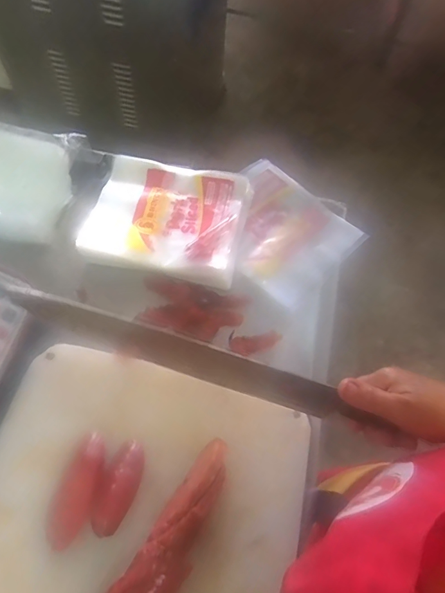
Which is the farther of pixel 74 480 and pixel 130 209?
pixel 130 209

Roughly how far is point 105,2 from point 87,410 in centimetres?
118.2

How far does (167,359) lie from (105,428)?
137 millimetres

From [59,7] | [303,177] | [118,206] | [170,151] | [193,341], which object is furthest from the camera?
[303,177]

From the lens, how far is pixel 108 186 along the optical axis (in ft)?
1.807

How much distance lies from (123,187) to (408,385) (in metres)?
0.409

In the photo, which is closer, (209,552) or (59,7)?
(209,552)

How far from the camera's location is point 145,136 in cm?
158.7

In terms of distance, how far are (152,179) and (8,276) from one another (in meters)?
0.224

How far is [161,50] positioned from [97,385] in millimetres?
1187

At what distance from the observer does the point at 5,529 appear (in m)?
0.377

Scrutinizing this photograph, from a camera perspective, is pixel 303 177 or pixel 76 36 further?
pixel 303 177

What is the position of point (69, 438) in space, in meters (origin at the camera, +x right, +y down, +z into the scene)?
(-0.148, 0.137, 0.410)

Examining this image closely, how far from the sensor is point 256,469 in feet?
1.330

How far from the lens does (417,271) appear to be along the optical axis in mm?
1755

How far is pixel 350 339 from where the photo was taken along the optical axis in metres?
1.490

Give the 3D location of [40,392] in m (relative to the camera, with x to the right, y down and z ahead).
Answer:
(-0.184, 0.098, 0.430)

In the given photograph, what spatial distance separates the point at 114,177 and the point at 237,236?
0.598 feet

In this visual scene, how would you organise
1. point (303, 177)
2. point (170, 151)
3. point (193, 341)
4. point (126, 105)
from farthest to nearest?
1. point (303, 177)
2. point (170, 151)
3. point (126, 105)
4. point (193, 341)

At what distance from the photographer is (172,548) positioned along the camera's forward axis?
344mm

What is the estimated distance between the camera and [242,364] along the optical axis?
1.087 feet

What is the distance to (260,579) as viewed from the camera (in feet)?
1.185

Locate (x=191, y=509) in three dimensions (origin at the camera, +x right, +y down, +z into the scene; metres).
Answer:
(-0.026, 0.179, 0.357)
